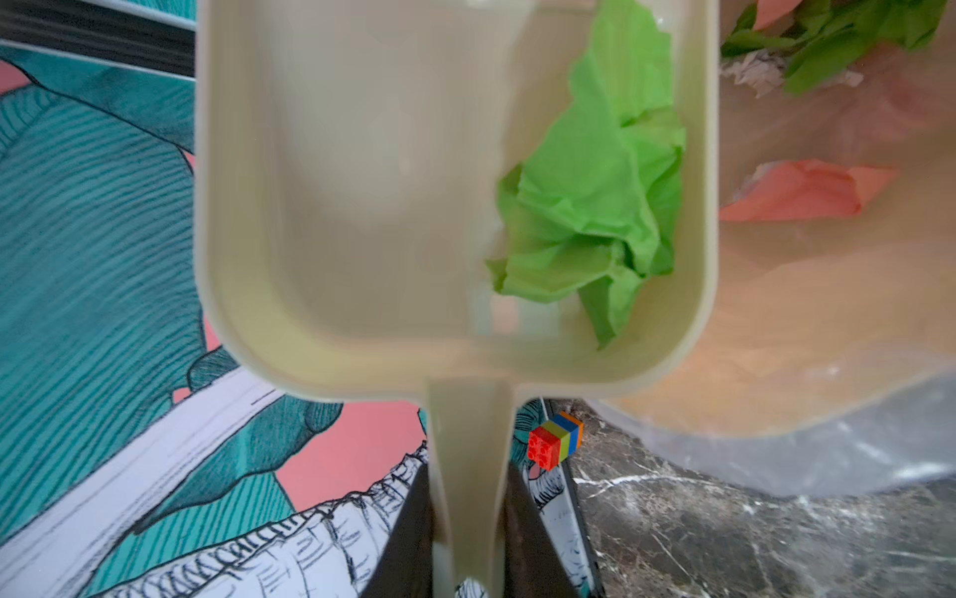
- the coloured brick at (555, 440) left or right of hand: right
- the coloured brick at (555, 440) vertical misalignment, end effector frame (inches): 9.3 down
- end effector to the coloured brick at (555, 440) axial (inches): 8.5
